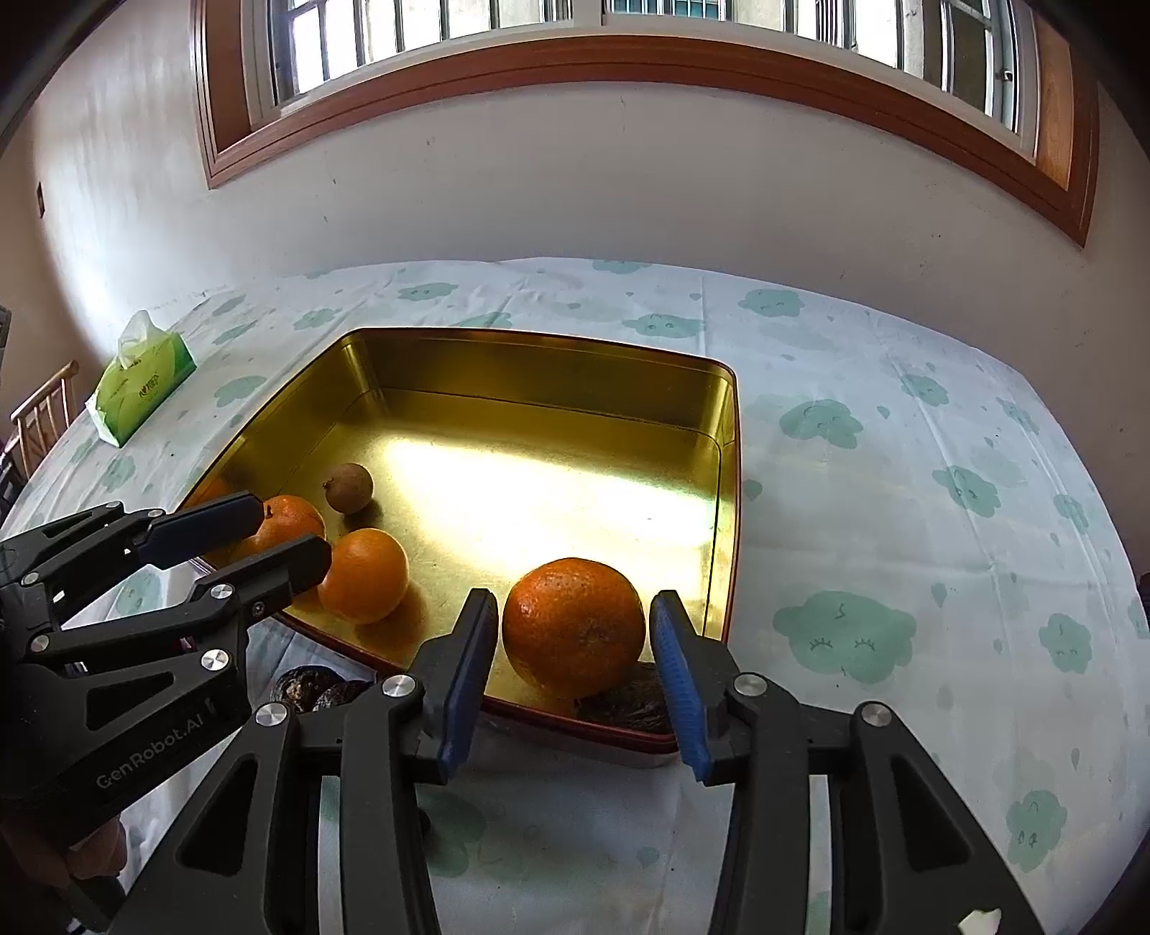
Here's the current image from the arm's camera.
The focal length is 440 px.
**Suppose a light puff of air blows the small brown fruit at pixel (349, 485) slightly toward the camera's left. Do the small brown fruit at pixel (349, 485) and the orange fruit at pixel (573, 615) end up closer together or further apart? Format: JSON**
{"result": "further apart"}

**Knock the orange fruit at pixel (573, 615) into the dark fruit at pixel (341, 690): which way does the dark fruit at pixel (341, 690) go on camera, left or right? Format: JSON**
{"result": "left"}

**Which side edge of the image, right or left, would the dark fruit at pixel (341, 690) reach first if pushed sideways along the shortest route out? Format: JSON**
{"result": "left"}

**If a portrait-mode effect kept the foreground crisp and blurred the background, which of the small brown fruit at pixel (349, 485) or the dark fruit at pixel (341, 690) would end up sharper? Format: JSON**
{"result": "the dark fruit"}

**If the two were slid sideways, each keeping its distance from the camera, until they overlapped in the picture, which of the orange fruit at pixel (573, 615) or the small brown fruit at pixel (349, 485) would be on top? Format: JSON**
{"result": "the orange fruit"}

